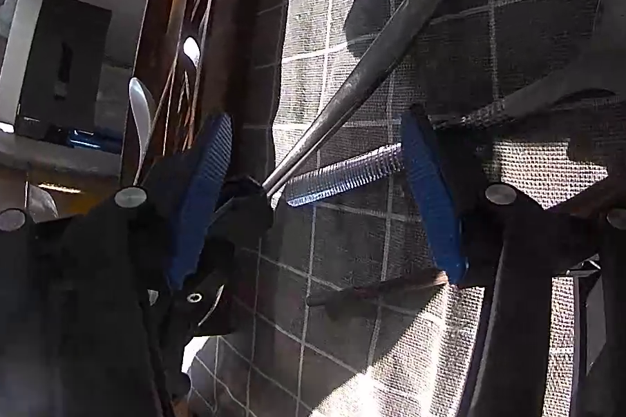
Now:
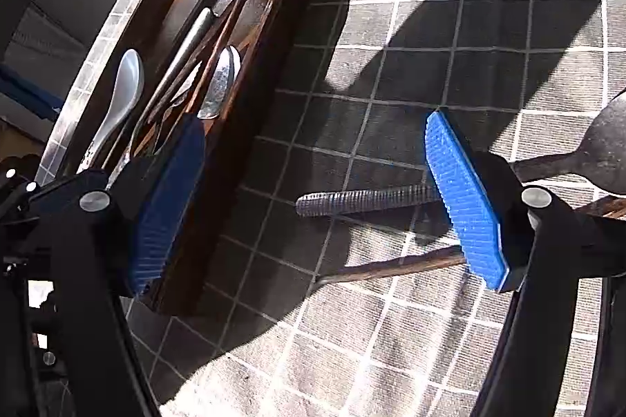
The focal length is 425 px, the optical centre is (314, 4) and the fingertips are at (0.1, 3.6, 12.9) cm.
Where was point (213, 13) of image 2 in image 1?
[192, 10]
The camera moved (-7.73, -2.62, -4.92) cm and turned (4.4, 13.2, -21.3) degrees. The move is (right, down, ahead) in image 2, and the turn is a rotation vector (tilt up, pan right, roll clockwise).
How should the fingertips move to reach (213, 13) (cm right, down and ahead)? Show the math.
Match in image 1: (192, 10)
Lens distortion: small
Corrected for the turn = (192, 10) rotated by (-4.4, -13.2, 21.3) degrees = (79, -24)
Disparity in x = 79 - 213 = -134 px
Pixels from centre = 79 - 314 = -235 px
Depth = (focal length · move right - pixels from centre · move ahead) / disparity = (425 · (-7.73) - (-235) · (-4.92)) / (-134) = (-3285.25 - 1156.2) / (-134) = -4441.45 / (-134) = 33.1 cm
Right of the camera ≈ -8.1 cm
Down from the camera ≈ 0.7 cm
Offset = (right, down, depth) - fingertips = (-8.1, 0.7, 33.1) - (0.1, 3.6, 12.9) = (-8.2, -2.9, 20.2) cm
Between the fingers? no
